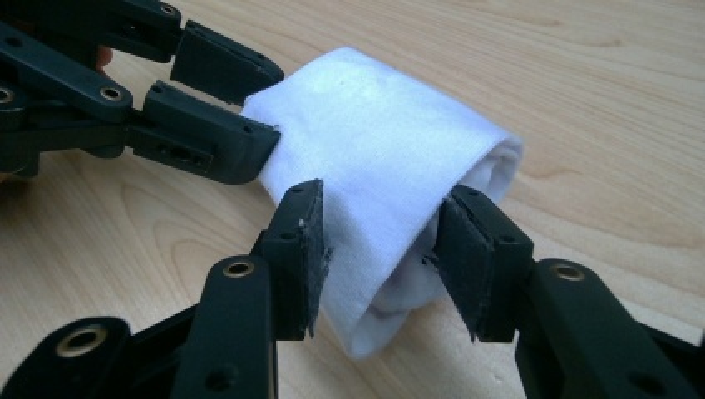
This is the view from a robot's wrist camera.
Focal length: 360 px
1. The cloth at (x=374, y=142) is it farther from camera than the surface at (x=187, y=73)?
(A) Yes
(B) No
B
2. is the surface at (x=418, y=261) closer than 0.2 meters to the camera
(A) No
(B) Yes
B
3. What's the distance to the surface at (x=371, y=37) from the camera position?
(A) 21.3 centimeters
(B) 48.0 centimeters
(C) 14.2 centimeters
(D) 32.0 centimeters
A
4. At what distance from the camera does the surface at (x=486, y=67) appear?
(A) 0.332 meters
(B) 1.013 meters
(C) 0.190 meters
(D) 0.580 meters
C
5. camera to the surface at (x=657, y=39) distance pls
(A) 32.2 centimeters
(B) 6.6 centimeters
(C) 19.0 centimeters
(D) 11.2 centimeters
C
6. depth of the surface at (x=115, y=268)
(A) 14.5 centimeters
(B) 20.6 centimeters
A
